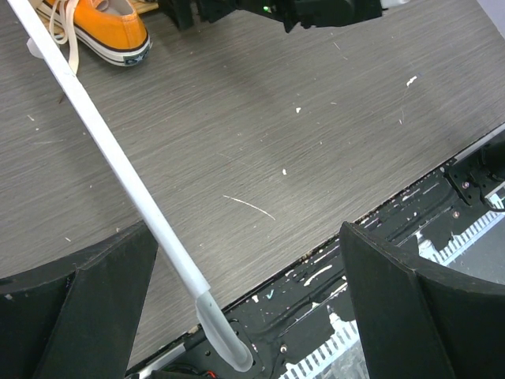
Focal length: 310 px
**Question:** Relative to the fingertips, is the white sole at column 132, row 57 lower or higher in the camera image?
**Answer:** Higher

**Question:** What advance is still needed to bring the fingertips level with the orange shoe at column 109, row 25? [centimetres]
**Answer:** 29.9 cm

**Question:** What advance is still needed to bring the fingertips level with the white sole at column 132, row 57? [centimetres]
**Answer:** 29.6 cm

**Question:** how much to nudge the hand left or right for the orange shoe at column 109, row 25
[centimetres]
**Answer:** Left 17.0 cm

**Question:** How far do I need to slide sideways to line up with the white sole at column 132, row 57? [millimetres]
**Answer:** Left 152 mm

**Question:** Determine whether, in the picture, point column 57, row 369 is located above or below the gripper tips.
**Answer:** Below

